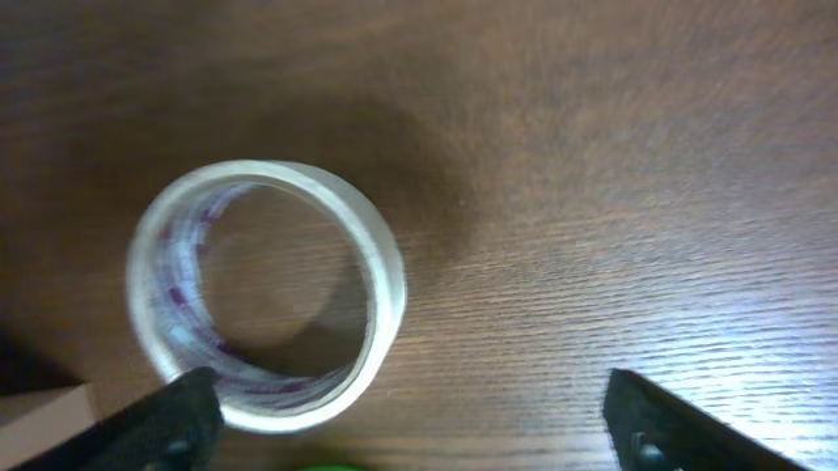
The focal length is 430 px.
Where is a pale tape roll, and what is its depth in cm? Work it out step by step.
Position in the image: (275, 403)
Endpoints: (149, 206), (378, 367)
Span in the image = √((378 − 149)² + (367 − 206)²) = 280 px
True span ≈ 10.2 cm
Depth = focal length × true span / span in the image = 430 × 10.2 / 280 = 15.7 cm
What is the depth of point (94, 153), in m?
0.17
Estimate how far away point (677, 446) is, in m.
0.07
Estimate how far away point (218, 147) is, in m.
0.16
